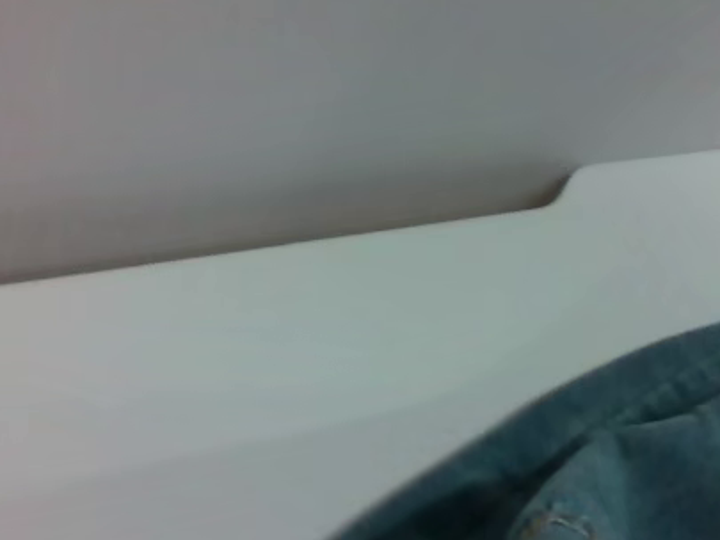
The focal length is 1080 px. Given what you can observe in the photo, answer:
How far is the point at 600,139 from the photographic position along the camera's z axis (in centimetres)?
55.4

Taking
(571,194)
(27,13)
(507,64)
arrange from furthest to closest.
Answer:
(571,194) → (507,64) → (27,13)

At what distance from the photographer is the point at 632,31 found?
0.489 m

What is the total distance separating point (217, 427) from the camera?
358mm

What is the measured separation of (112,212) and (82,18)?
9.2 cm

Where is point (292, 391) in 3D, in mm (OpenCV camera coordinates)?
(-24, 43, 382)

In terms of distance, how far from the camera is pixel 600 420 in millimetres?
426

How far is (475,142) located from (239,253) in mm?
132

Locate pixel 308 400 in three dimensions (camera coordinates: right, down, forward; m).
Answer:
(-0.018, 0.046, 0.382)

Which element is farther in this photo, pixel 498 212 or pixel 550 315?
pixel 498 212

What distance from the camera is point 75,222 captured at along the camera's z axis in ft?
1.281

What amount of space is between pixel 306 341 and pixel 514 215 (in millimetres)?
155

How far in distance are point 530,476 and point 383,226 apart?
159 millimetres

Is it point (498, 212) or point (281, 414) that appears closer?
point (281, 414)

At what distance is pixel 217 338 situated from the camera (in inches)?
15.15

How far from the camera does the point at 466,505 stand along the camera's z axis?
0.369 meters

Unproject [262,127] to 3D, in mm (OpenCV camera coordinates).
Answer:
(-36, -53, 404)

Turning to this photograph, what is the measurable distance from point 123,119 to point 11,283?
3.16 inches

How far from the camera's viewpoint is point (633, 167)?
23.29 inches

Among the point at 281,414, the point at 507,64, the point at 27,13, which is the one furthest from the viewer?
the point at 507,64

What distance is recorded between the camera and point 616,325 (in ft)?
1.598

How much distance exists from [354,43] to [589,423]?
17.1cm

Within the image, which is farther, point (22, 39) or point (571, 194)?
point (571, 194)
